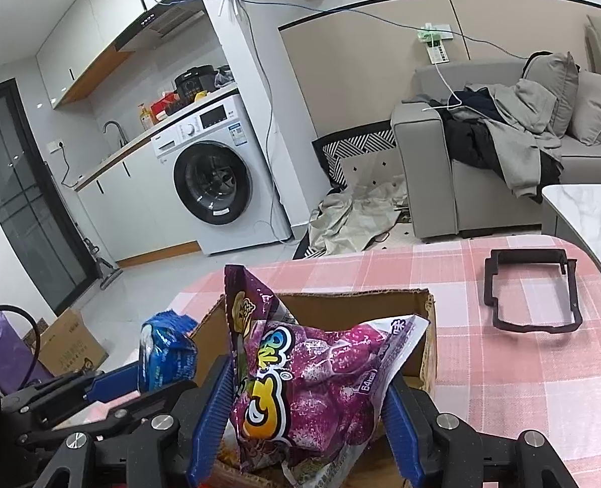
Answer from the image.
- what depth is the purple bag near (315, 386) at
(in cm) Tell me briefly.
- Depth: 9.3 cm.
- delta depth pixel (113, 151) vs pixel (407, 212) (cm)? Tell me briefly.
- Pixel (113, 151) is 102.9 cm farther back.
- How far away from the viewer does pixel (281, 483) sit (cm)? Tell me briefly.
- About 11.3 cm.
- What depth would a depth sensor at the camera report for pixel (365, 360) (cm)? Tell me briefly.
- 9.8 cm.
- How much distance separates the camera from pixel (146, 356) (cm)? Tell me briefly.
- 17.1 cm or so.
- please estimate depth for pixel (333, 25)
(in cm) Tell me briefly.
- 159.7 cm, roughly.
- Report the depth value at pixel (193, 160). (in cm) Tell me briefly.
- 165.9 cm, roughly.
